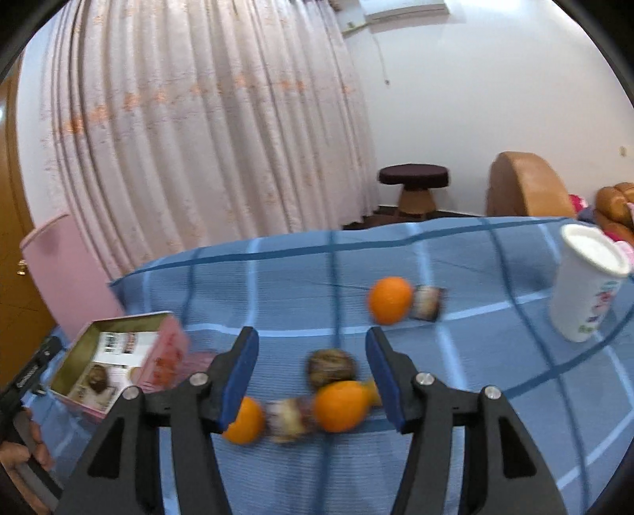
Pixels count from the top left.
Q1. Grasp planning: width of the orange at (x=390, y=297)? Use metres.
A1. 0.044 metres.

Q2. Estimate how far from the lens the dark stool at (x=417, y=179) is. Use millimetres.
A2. 1658 millimetres.

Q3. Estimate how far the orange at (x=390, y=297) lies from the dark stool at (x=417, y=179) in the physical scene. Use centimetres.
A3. 178.6 centimetres.

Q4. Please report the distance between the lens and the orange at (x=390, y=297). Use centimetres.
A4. 21.8 centimetres.

